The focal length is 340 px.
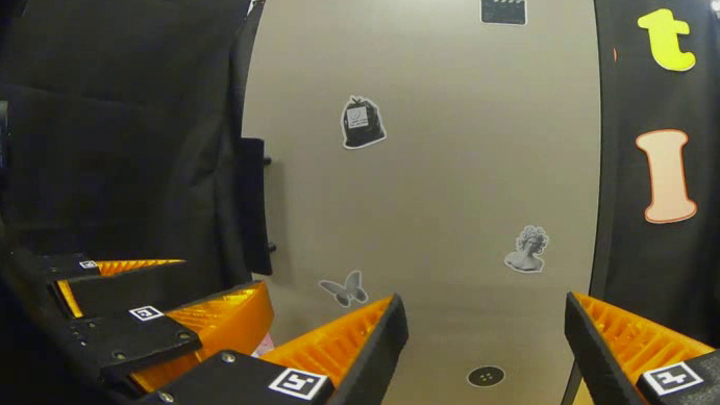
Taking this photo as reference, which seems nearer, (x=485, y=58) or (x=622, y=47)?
(x=485, y=58)

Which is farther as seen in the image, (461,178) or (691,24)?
(691,24)

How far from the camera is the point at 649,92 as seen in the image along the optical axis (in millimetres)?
637

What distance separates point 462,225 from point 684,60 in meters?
1.064

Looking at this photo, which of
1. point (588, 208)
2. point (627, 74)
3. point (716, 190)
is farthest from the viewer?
point (627, 74)

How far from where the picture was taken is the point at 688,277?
22.00 inches

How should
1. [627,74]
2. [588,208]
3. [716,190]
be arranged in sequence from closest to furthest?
1. [588,208]
2. [716,190]
3. [627,74]

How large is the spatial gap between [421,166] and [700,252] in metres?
0.901

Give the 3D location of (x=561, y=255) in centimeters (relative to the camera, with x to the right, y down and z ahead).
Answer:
(17.5, 6.1, 25.8)

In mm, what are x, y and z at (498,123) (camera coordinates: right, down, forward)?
(118, -77, 260)

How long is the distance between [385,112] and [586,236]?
0.225 metres

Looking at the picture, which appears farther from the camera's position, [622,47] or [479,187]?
[622,47]

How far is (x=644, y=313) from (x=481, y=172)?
0.819 meters

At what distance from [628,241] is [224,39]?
1.236 m

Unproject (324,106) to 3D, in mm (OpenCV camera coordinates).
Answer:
(-37, -99, 304)

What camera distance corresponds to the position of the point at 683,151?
1.913ft

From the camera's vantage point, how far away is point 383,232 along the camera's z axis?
0.995 feet

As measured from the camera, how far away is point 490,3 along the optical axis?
0.244 metres

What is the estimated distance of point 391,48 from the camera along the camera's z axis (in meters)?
0.279

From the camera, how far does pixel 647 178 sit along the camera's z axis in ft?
2.088

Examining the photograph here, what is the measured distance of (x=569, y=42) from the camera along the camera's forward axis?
227mm

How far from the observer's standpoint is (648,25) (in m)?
0.626

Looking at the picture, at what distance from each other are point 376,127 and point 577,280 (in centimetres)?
24.8
